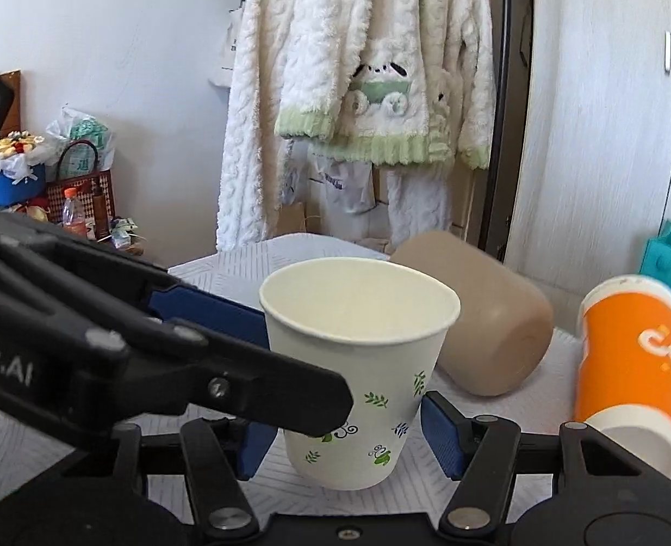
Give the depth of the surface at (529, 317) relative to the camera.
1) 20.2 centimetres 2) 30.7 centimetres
1)

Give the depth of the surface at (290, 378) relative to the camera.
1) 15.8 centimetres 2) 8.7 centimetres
2)

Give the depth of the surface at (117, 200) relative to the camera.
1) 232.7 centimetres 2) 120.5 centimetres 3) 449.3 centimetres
2)

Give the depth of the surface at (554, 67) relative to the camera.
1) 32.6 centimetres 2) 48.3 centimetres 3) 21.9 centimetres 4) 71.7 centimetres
4)

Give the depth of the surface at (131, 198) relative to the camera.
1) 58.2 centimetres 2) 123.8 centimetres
2)

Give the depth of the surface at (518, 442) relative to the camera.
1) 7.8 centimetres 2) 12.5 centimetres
1)

